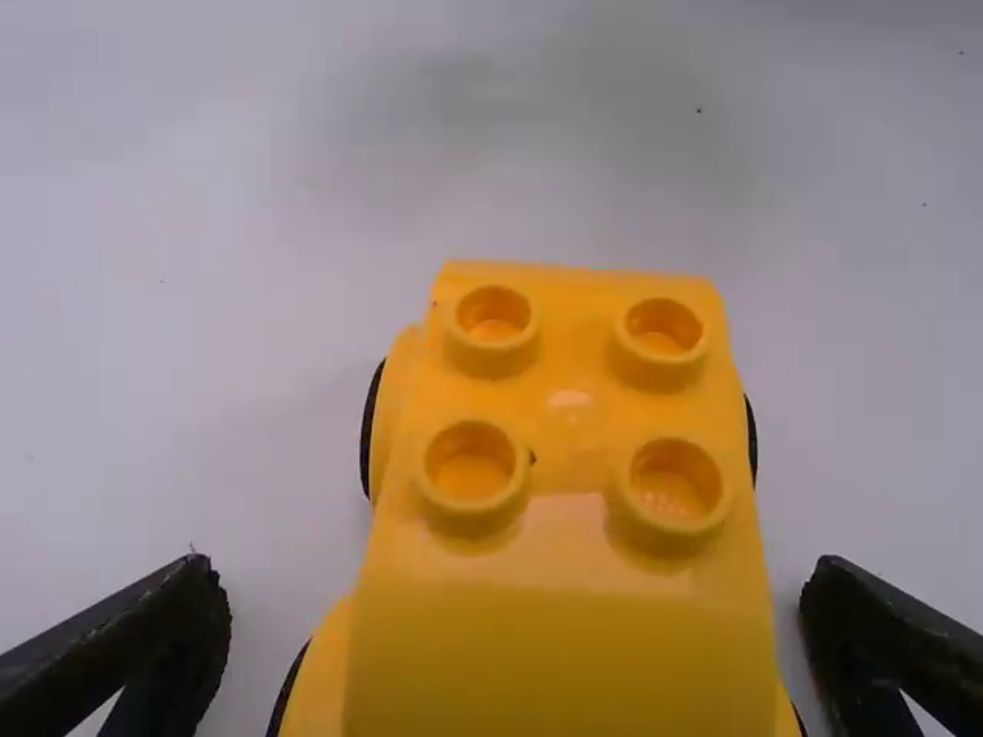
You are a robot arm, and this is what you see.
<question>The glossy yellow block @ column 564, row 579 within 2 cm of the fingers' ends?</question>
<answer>nope</answer>
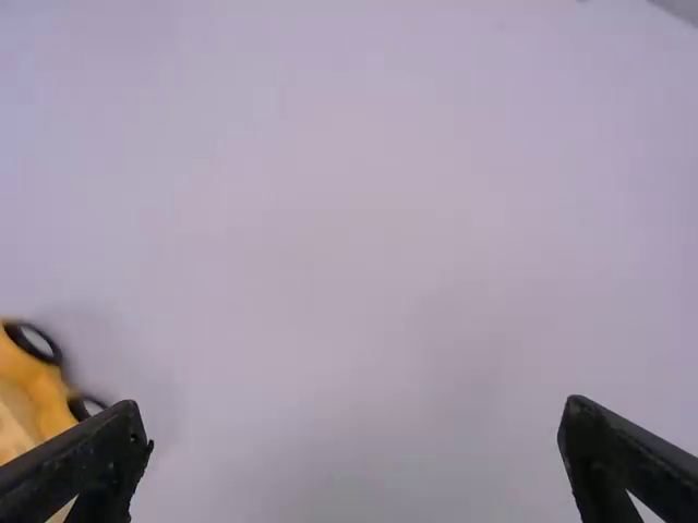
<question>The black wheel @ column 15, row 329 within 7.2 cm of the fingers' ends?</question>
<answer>nope</answer>
